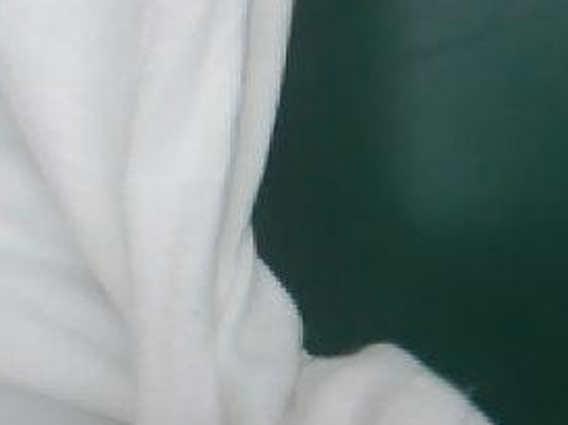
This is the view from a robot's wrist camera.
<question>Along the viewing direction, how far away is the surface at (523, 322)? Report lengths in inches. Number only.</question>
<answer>6.6</answer>
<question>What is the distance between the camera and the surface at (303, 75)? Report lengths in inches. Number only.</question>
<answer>6.8</answer>
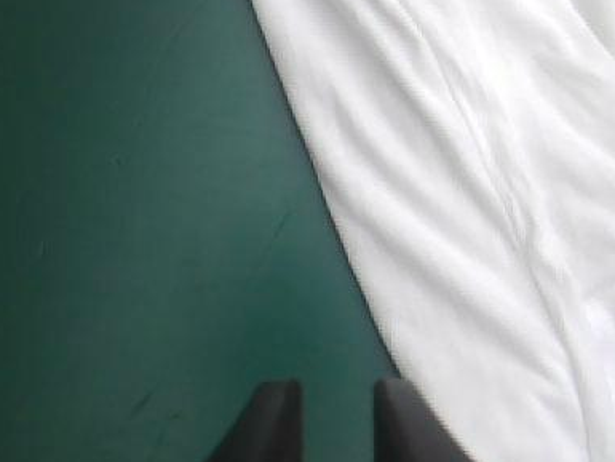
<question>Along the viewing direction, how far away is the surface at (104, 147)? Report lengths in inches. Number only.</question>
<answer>11.7</answer>
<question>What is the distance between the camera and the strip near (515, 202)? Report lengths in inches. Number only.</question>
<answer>11.9</answer>
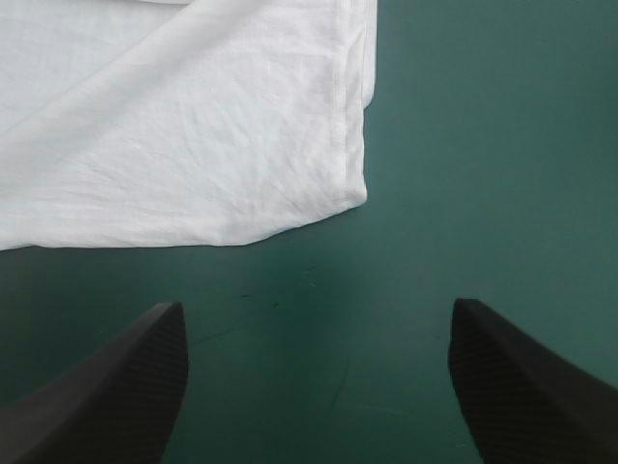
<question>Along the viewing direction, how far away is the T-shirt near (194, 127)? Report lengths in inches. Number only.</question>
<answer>11.7</answer>
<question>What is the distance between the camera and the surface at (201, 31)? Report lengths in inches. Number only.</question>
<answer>12.0</answer>
